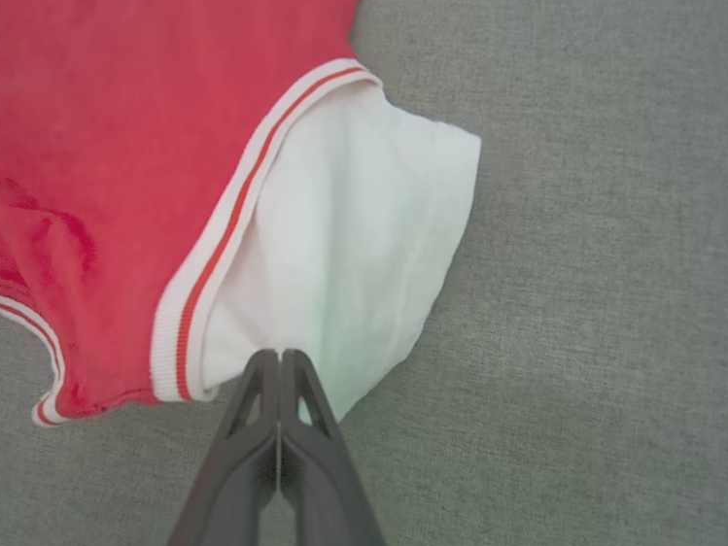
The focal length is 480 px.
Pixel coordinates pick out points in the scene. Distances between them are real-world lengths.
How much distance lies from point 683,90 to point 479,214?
101mm

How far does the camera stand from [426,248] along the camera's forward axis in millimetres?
174

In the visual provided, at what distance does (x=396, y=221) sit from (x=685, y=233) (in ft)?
0.363

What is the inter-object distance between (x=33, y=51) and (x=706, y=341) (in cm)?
32.8

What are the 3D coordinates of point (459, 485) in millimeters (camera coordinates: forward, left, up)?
(174, -32, -74)

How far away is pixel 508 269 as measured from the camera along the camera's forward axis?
19.5 centimetres

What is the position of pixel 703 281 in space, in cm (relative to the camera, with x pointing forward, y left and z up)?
(19.3, -11.9, -0.3)

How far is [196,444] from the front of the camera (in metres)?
0.178

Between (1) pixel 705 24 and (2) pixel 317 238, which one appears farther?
(1) pixel 705 24

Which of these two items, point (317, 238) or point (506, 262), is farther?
point (506, 262)

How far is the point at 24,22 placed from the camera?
236 mm

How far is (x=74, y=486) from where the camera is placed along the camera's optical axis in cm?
17.7

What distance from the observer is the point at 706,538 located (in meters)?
0.169

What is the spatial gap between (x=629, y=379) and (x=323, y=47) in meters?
0.176

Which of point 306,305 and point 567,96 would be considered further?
point 567,96

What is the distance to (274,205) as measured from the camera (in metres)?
0.144

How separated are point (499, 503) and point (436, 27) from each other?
20.4 centimetres

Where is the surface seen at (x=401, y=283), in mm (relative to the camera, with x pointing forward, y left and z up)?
(167, -12, -4)

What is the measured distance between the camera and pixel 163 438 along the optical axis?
0.589 ft

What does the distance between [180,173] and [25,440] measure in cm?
13.4

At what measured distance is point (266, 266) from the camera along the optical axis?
5.38 inches
